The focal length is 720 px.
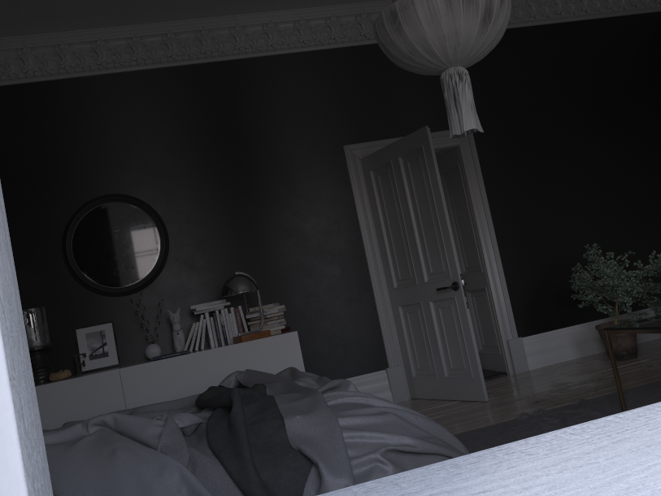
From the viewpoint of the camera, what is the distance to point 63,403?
5566 mm

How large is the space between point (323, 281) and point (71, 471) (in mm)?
4313

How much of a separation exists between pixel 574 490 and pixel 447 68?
370 centimetres

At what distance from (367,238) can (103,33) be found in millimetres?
3101

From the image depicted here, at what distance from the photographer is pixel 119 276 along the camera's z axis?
638 cm

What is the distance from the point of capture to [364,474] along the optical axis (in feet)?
8.69

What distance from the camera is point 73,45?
21.3ft

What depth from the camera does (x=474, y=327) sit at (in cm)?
785

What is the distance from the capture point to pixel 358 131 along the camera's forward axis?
7.13 metres

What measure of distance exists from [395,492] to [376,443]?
2119 mm

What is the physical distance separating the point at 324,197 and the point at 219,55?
1.68 meters

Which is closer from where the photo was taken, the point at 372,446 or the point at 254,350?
the point at 372,446

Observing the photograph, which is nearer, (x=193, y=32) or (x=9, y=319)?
(x=9, y=319)

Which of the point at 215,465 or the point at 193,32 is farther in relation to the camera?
the point at 193,32

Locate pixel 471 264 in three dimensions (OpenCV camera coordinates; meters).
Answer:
(1.50, 0.18, 7.71)

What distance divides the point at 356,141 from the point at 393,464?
4812 millimetres

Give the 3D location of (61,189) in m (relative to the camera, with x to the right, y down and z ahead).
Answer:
(-2.40, -0.53, 6.37)

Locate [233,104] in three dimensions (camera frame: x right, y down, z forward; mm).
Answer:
(-923, -1369, 6847)

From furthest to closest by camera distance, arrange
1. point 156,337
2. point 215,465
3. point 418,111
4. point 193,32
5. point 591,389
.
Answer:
point 418,111 → point 193,32 → point 156,337 → point 591,389 → point 215,465

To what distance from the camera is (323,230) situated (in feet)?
22.7

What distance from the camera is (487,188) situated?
7.40 meters

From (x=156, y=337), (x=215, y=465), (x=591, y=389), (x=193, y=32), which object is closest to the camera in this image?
(x=215, y=465)

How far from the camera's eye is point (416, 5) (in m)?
3.80
